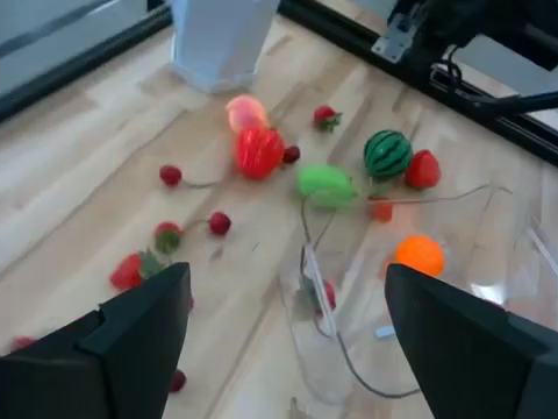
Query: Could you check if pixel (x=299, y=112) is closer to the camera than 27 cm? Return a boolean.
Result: False
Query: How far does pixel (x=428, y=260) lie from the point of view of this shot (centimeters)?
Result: 41.2 cm.
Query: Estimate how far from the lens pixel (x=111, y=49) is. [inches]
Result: 19.4 in.
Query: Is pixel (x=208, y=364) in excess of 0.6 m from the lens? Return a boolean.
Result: False
